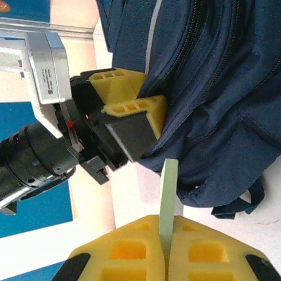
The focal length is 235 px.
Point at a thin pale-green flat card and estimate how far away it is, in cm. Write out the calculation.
Pixel: (166, 197)
Edge pixels: (165, 263), (170, 159)
Size in the image = √((170 - 165)² + (263 - 159)²) = 104 px
Real size ≈ 3.3 cm
Depth = focal length · real size / size in the image = 235 · 3.3 / 104 = 7.5 cm
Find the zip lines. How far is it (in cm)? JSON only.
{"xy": [193, 26], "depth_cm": 15.7}
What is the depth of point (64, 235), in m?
0.780
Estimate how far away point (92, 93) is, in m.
0.226
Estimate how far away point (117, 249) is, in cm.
7.0
